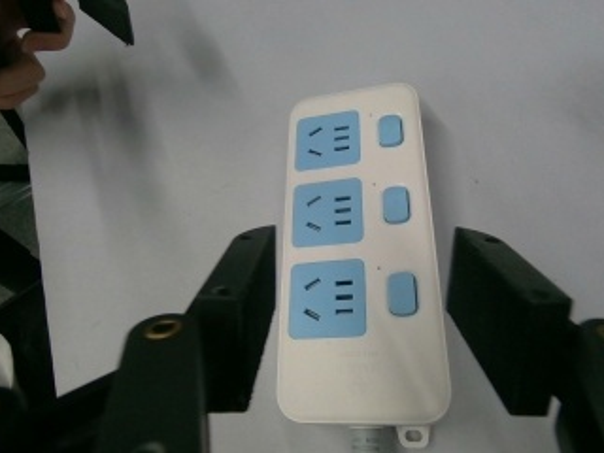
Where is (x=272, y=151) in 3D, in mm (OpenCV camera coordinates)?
(-18, -47, 259)

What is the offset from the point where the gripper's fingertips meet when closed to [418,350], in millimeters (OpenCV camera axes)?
(31, 40, 47)

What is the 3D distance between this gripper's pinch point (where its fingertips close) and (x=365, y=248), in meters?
0.072

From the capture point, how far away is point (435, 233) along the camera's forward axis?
206 mm

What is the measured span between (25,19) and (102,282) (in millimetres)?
179

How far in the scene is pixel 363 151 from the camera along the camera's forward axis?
0.668ft

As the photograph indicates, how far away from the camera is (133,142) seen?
301 mm

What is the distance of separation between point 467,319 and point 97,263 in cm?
23.9

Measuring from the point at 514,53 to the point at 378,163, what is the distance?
121 mm

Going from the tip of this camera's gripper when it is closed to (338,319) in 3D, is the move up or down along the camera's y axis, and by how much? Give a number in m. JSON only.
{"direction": "down", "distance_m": 0.031}

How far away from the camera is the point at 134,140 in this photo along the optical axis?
300 millimetres

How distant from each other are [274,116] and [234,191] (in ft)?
0.192

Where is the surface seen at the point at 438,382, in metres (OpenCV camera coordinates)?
(0.052, 0.059, 0.152)

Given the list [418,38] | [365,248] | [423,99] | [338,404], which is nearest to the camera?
[338,404]

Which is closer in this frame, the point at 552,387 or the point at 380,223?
the point at 552,387

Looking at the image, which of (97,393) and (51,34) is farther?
(51,34)

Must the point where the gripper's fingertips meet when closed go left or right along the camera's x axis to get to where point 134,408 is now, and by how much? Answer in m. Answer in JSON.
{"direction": "left", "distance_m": 0.036}

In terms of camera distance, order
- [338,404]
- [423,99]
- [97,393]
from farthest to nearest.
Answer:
[423,99]
[338,404]
[97,393]

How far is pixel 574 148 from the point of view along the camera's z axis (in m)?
0.202

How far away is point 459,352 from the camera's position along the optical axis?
0.180 meters

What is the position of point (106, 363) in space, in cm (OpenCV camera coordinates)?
(-10.8, 7.6, 23.2)

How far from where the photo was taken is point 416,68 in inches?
9.97

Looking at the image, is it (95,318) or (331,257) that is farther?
(95,318)

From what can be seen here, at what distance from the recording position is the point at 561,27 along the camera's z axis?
0.770 feet

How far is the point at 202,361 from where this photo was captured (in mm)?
65

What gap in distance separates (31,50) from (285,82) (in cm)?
16.9

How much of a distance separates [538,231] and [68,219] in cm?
29.0
